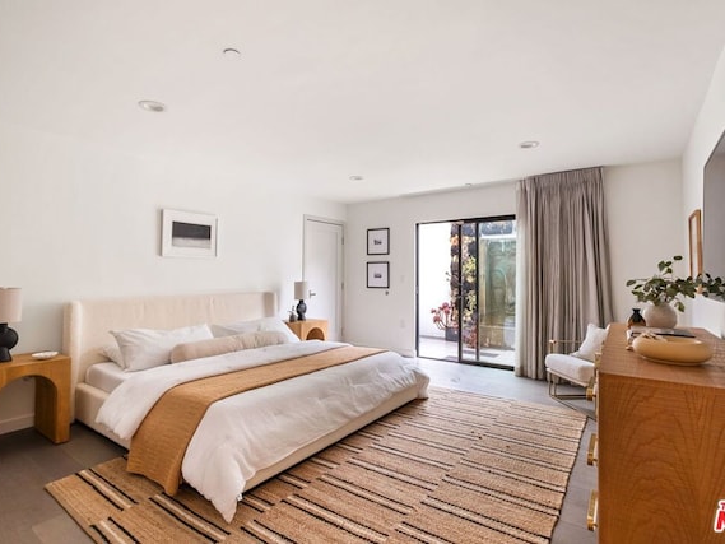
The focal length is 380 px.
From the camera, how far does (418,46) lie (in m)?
2.11

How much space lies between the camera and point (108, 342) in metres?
3.60

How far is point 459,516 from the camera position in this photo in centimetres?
207

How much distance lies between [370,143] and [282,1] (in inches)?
75.8

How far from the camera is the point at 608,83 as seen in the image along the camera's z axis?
249 cm

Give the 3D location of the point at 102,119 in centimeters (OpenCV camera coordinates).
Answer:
(-209, -123, 309)

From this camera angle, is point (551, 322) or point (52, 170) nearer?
point (52, 170)

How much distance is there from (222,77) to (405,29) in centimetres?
122

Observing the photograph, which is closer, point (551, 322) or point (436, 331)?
point (551, 322)

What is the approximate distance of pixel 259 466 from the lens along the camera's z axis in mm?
2256

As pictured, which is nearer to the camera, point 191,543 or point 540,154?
point 191,543

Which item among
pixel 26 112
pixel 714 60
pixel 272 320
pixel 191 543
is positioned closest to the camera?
pixel 191 543

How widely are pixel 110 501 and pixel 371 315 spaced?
4.58 m

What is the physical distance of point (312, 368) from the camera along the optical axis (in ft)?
10.3

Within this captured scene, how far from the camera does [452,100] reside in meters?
2.74

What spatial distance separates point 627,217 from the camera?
4.34 m

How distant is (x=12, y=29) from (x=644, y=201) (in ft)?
18.1

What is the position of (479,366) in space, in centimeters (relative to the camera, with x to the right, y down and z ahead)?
(172, 138, 553)

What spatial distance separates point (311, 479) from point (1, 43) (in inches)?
122

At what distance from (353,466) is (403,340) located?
142 inches

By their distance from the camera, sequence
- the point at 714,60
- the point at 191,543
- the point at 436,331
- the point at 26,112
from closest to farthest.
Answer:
the point at 191,543 < the point at 714,60 < the point at 26,112 < the point at 436,331

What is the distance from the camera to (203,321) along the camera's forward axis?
4.34 m

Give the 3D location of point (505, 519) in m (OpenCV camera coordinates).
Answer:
(0.78, 1.34, 2.04)
